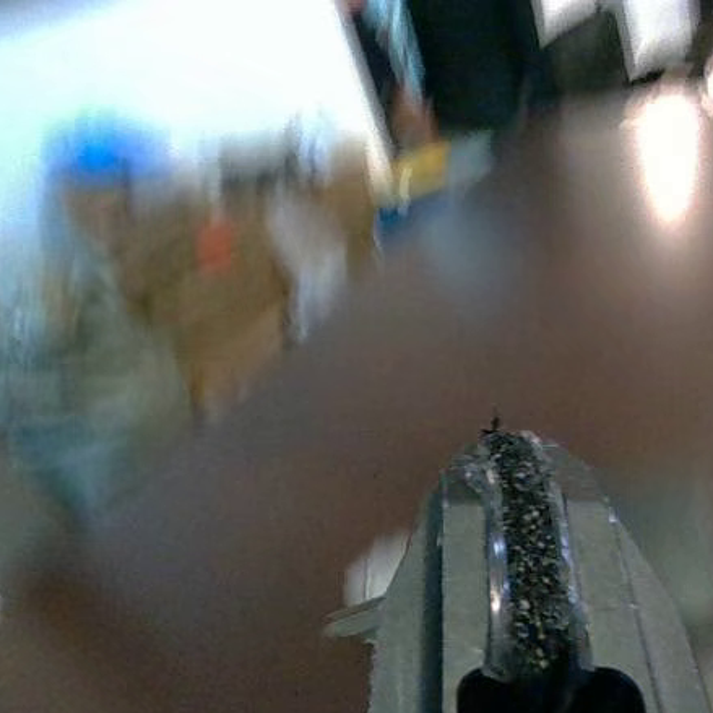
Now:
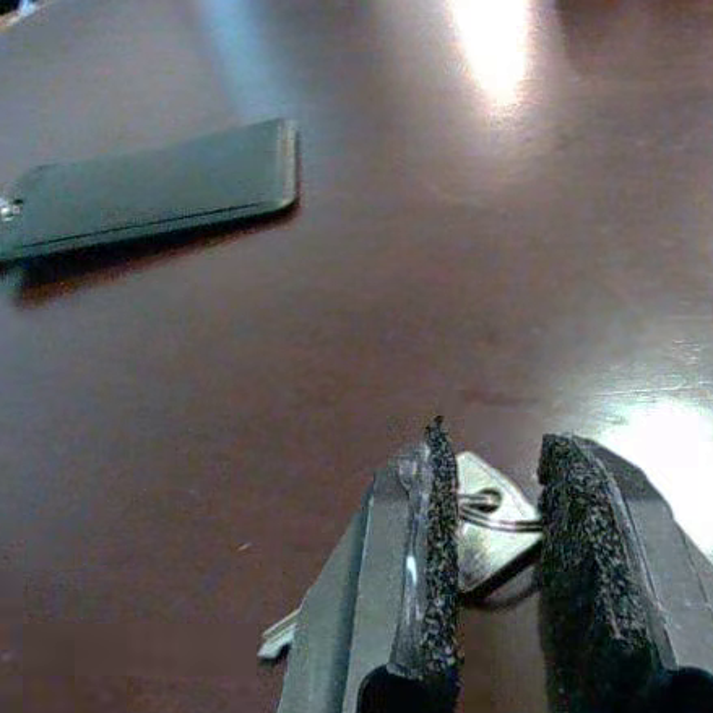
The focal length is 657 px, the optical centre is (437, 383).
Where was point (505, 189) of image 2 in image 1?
out of view
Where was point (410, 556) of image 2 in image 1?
on the gripper
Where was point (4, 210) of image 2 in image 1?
hidden
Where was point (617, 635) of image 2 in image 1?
on the gripper
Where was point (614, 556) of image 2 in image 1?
on the gripper
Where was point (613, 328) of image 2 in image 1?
out of view
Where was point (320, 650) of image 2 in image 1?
on the gripper
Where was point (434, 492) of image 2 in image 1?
on the gripper
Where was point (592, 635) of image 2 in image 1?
on the gripper
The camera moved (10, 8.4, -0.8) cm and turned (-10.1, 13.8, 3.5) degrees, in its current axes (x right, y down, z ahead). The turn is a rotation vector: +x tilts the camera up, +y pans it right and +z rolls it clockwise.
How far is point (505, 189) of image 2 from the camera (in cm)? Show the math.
Match in image 1: out of view, so can't triangulate
Depth ≈ 19.6 cm
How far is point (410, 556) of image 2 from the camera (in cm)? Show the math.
Match in image 1: it moves with the camera, so can't triangulate
Depth ≈ 7.8 cm
